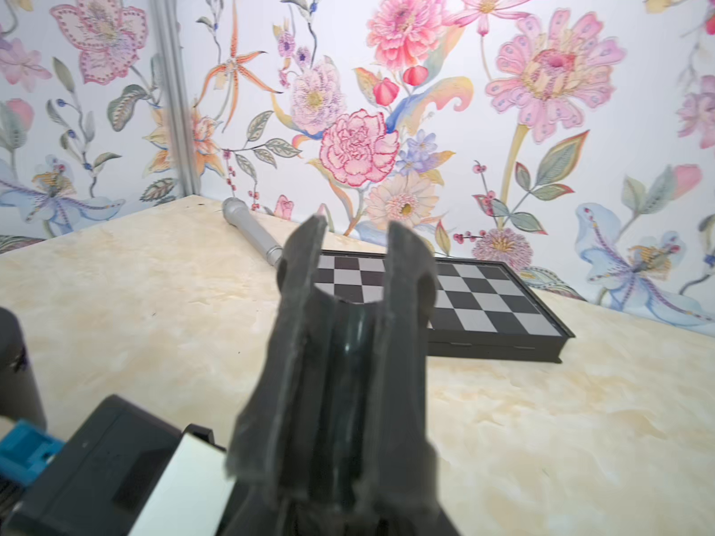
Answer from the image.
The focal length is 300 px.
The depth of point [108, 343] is 0.31 meters.
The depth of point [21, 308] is 0.34 meters.
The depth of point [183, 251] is 0.48 meters.
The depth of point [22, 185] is 0.45 meters.
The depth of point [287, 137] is 0.59 meters.
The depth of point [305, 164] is 0.60 meters.
